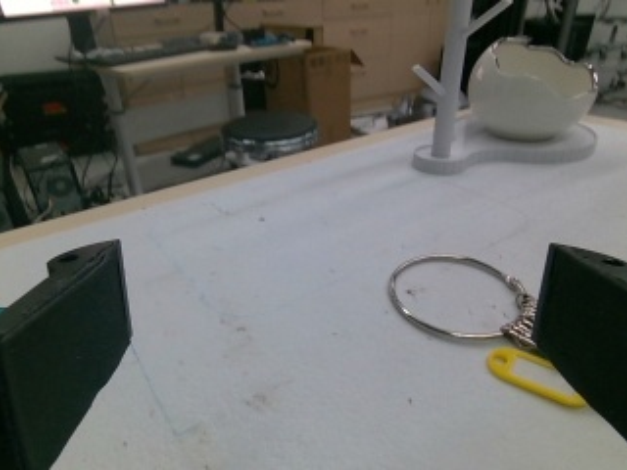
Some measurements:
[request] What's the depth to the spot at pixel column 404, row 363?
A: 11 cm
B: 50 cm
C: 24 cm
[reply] C
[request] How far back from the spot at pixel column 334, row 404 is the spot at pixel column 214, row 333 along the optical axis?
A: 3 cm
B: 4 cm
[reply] B
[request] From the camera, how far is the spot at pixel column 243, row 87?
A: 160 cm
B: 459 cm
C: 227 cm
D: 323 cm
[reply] C
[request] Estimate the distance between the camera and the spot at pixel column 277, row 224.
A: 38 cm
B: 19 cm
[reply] A
